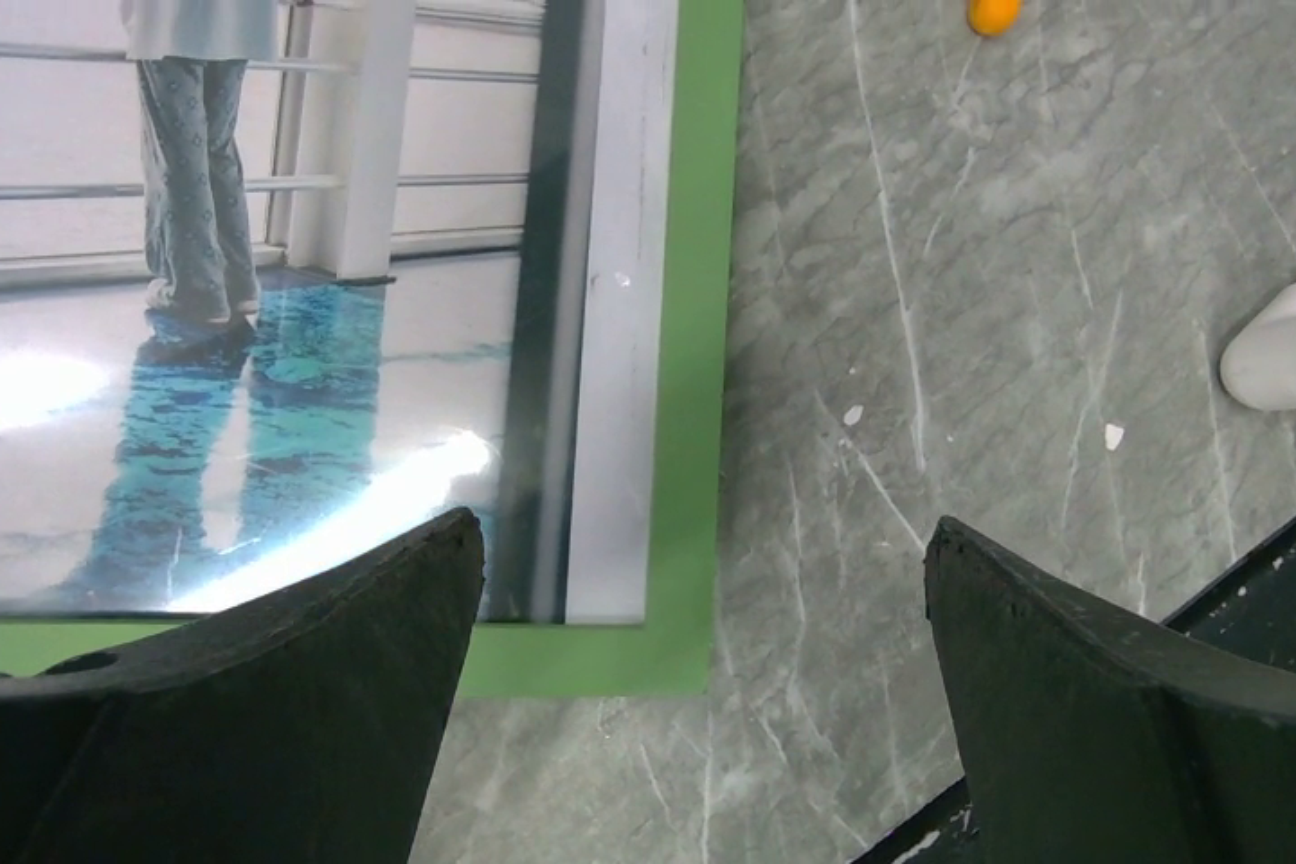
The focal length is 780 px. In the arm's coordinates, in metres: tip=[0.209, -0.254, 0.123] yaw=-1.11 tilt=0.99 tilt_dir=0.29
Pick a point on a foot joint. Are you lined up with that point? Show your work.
Foot joint: pixel (1286, 353)
Going straight down, the gripper lands at: (638, 515)
Offset right in the image ≈ 0.219 m
Offset up in the image ≈ 0.057 m
Image right, in the arm's axes = (cos(yaw), sin(yaw)) = (cos(-1.11), sin(-1.11)) = (0.445, -0.896)
Image up, in the arm's axes = (-sin(yaw), cos(yaw)) = (0.896, 0.445)
Move = offset right × image right + offset up × image up = 0.219 × (0.445, -0.896) + 0.057 × (0.896, 0.445) = (0.149, -0.171) m
New position = tip + move = (0.209, -0.254) + (0.149, -0.171) = (0.358, -0.425) m
Length of the move = √(0.149² + (-0.171)²) = 0.227 m
Lined up (within 0.02 m)? 0.227 ≥ 0.02, so no
